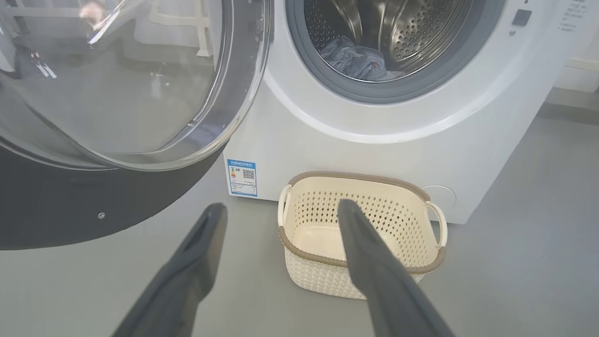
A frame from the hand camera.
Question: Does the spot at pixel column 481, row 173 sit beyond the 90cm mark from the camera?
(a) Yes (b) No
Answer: (b) No

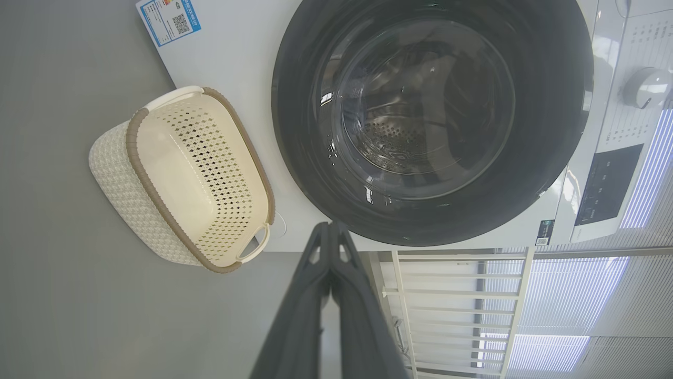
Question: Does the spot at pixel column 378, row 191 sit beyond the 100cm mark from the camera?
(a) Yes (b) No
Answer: (b) No

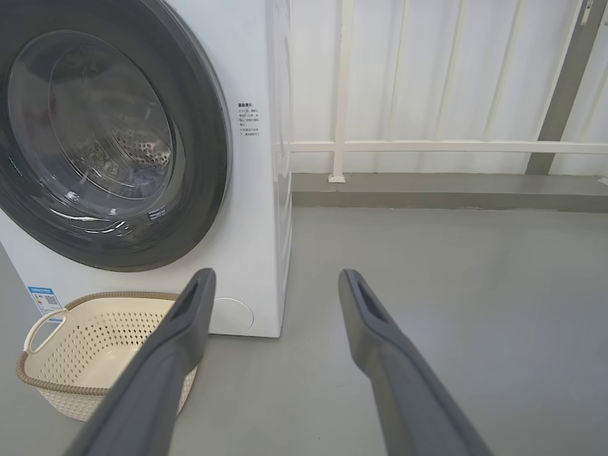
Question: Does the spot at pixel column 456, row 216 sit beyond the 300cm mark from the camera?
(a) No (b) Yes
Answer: (a) No

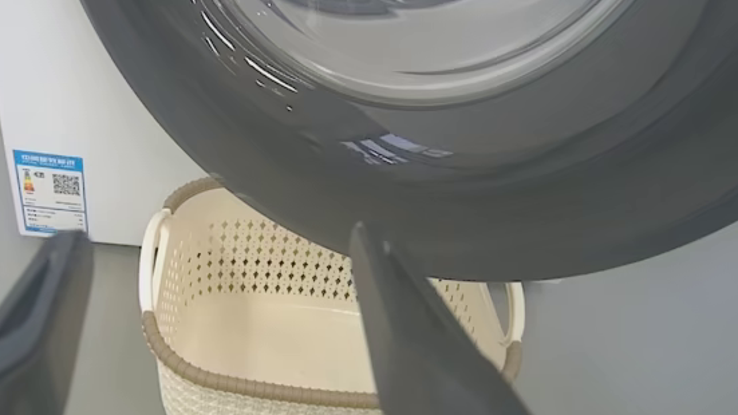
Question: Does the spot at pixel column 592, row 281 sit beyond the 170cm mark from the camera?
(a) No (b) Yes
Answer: (a) No

